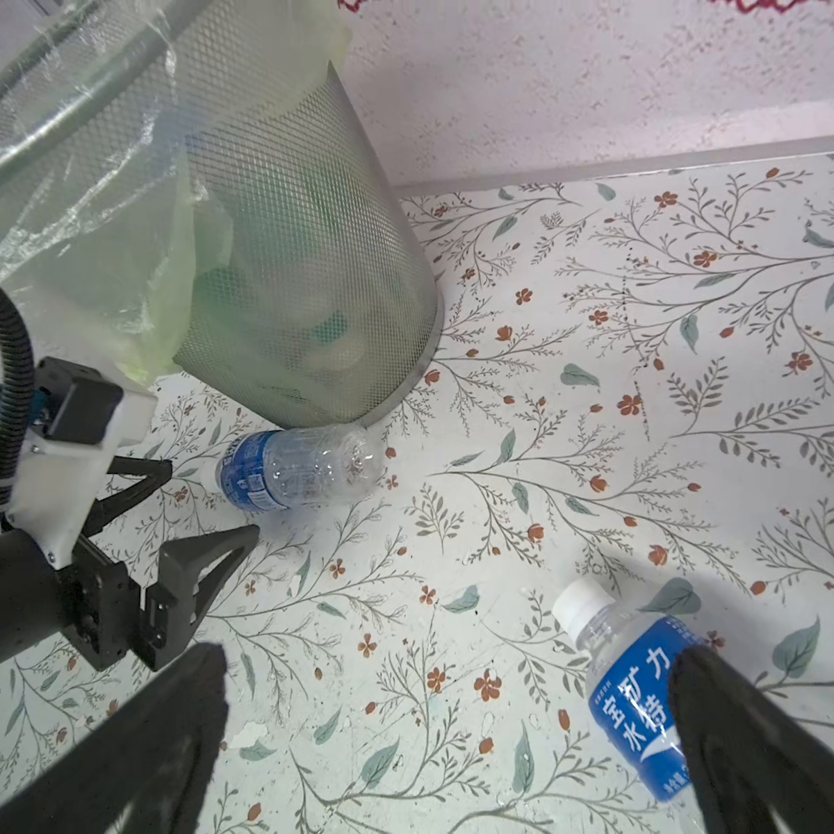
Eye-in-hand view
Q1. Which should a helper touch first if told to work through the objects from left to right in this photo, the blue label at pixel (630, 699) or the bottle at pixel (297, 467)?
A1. the bottle

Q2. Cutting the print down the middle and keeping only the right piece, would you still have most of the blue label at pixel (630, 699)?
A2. yes

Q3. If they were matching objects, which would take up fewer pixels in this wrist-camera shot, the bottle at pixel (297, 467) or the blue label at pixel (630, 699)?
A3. the bottle

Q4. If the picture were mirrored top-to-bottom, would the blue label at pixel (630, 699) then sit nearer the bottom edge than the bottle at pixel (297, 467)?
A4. no

